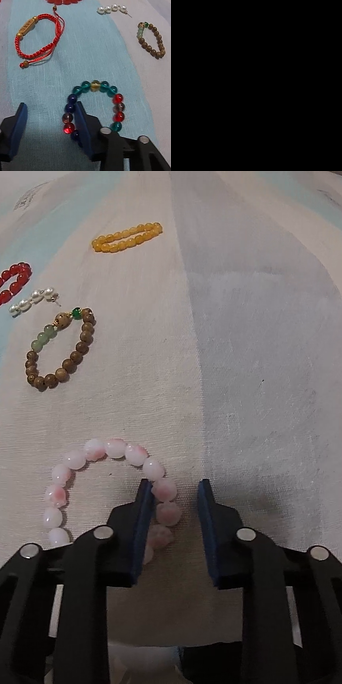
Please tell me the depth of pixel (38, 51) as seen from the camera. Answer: Roughly 12.8 cm.
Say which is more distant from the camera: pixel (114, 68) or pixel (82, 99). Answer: Pixel (114, 68) is farther.
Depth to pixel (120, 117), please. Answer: I'd say 11.9 cm.
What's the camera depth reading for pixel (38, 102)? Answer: About 11.1 cm.
